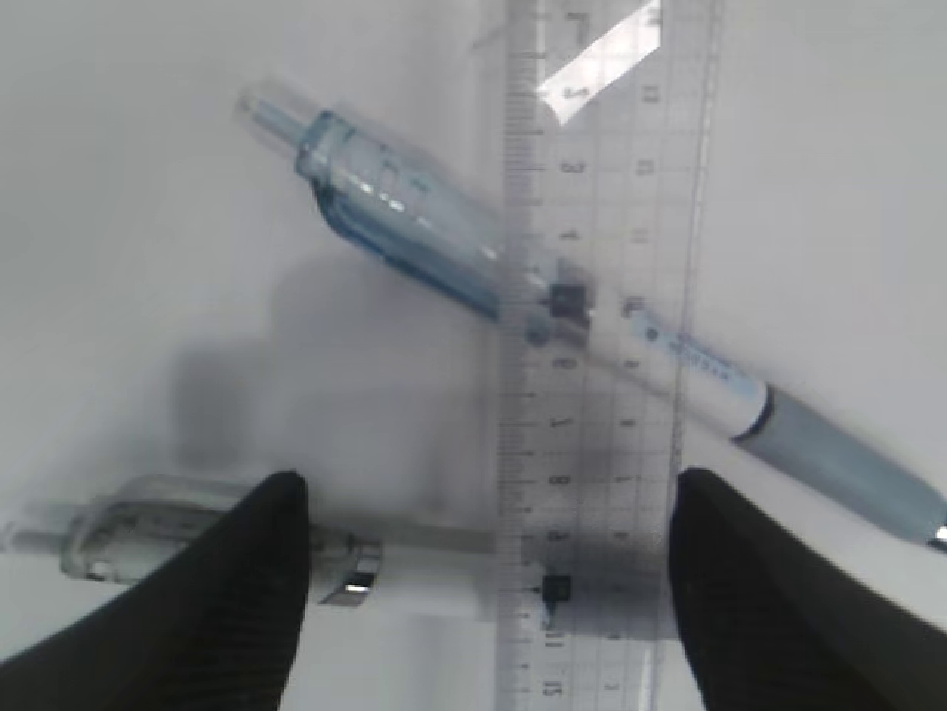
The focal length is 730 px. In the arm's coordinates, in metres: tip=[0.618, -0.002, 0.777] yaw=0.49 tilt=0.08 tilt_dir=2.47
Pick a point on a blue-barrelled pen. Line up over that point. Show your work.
Blue-barrelled pen: at (592, 334)
Spot straight below the gripper: (489, 491)
Error right in the image ≈ 0.016 m
Error up in the image ≈ 0.032 m
Image right, in the arm's axes = (cos(yaw), sin(yaw)) = (cos(0.49), sin(0.49)) = (0.882, 0.471)
Image up, in the arm's axes = (-sin(yaw), cos(yaw)) = (-0.471, 0.882)
Move = error right · image right + error up · image up = 0.016 · (0.882, 0.471) + 0.032 · (-0.471, 0.882) = (-0.001, 0.036) m
Target = tip + move = (0.618, -0.002) + (-0.001, 0.036) = (0.617, 0.034) m
Length of the move = √((-0.001)² + 0.036²) = 0.036 m
Lined up to begin with (within 0.02 m)? 0.036 ≥ 0.02, so no
